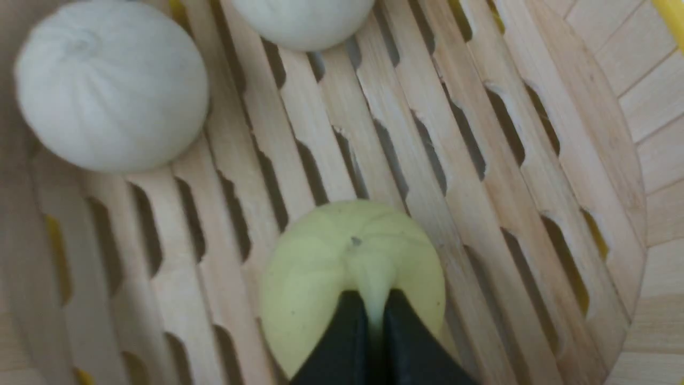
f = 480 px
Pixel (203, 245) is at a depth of 162 millimeters.
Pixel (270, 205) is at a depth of 165 millimeters.
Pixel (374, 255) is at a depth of 119 millimeters.
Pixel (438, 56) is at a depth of 184 millimeters.
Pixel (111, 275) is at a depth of 157 millimeters.
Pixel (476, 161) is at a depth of 175 millimeters.
